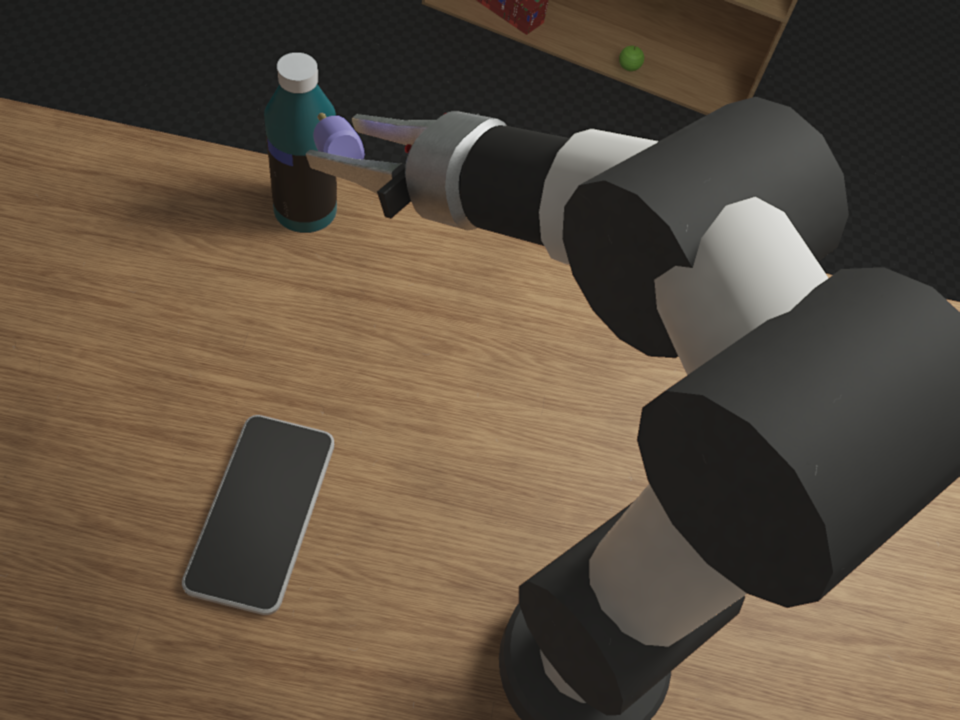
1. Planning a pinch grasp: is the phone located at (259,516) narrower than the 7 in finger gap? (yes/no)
Yes
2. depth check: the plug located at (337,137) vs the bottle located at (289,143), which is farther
The bottle
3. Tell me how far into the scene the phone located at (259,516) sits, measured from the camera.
29.0 in
